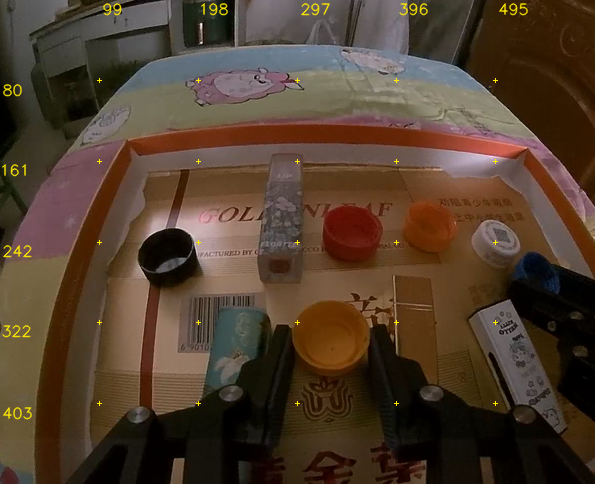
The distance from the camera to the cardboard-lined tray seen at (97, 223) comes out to 142 millimetres.
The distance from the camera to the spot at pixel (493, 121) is 295 millimetres.
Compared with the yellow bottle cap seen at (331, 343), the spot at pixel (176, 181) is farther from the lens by 76 millimetres.
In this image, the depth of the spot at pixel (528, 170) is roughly 190 millimetres.
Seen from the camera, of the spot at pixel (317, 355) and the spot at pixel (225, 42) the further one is the spot at pixel (225, 42).
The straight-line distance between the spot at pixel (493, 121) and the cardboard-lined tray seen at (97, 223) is 392 millimetres.
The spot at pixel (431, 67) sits 406 millimetres from the camera.
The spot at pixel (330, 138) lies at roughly 189 millimetres from the camera.
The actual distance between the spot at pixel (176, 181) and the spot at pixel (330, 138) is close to 104 millimetres.
